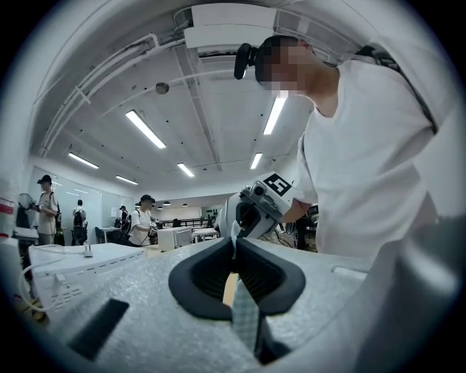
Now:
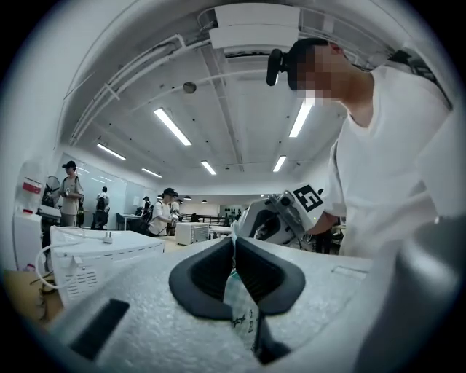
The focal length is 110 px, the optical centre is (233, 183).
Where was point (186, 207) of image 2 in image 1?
[166, 213]
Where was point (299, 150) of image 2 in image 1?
[274, 146]
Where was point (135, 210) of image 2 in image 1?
[113, 222]
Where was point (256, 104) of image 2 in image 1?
[230, 103]
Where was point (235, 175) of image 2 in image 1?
[213, 175]
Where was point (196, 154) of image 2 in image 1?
[171, 157]
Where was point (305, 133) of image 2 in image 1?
[279, 130]
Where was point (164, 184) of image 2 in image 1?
[141, 191]
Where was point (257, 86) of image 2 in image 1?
[231, 85]
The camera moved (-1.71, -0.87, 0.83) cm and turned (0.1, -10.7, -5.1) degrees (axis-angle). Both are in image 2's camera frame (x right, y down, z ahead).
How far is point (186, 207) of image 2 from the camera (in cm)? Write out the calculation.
Match in image 1: (166, 213)
Lens distortion: too large to triangulate
Depth by eye: about 578.3 cm
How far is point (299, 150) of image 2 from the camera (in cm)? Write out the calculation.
Match in image 1: (274, 146)
Lens distortion: too large to triangulate
Depth by eye: about 371.8 cm
